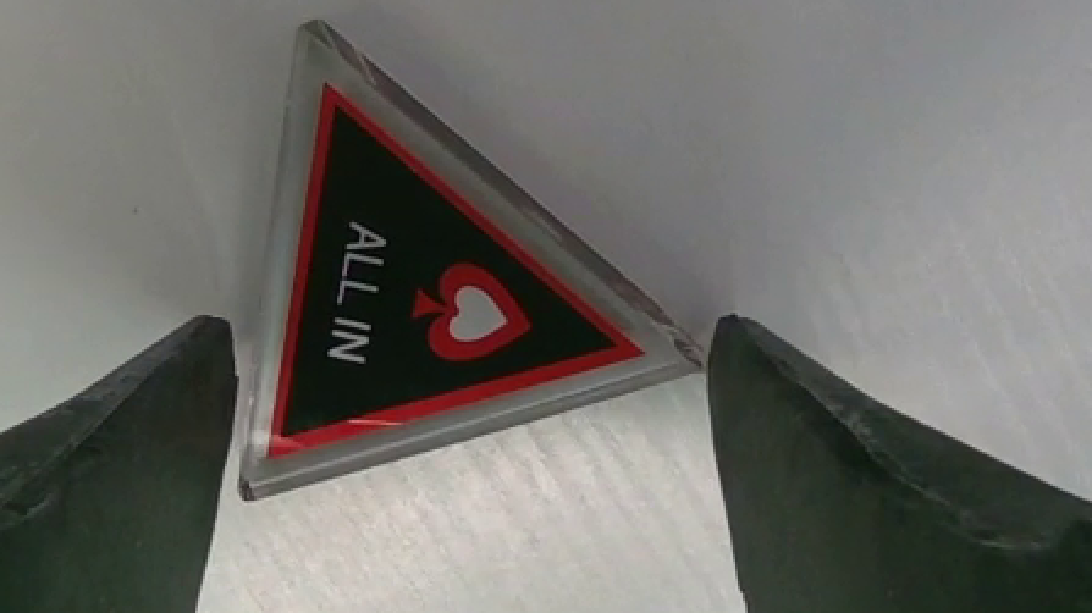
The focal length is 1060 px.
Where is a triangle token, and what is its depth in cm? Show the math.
Location: (448, 318)
Endpoints: (370, 62), (475, 433)
Apparent span = sqrt((475 - 370)^2 + (433 - 62)^2) = 386 px
True span ≈ 5.5 cm
Distance from the camera = focal length * true span / apparent span = 1060 * 5.5 / 386 = 15.1 cm
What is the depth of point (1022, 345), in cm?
14.9
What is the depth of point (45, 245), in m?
0.153
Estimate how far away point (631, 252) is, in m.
0.148
